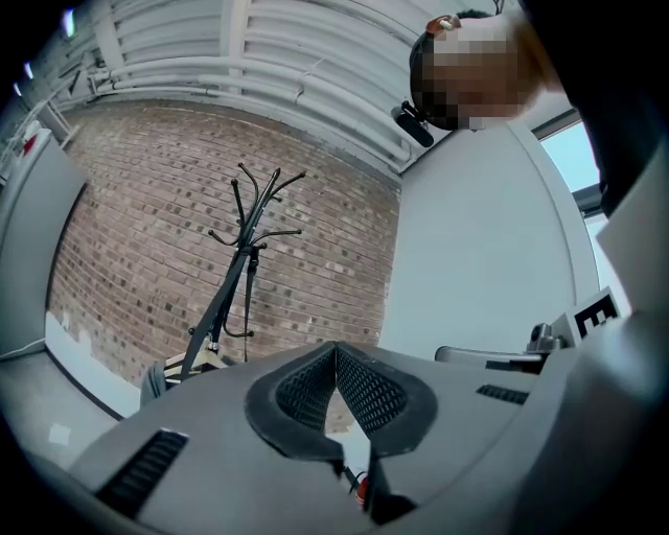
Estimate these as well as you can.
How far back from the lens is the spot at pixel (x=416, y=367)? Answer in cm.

6.1 centimetres

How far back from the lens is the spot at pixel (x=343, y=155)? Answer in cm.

121.5 centimetres

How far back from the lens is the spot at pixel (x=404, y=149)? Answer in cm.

106.5 centimetres

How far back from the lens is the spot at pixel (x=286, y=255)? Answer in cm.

90.3 centimetres

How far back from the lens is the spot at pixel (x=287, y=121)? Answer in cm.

105.1 centimetres

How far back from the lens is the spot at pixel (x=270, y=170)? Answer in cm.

94.2 centimetres

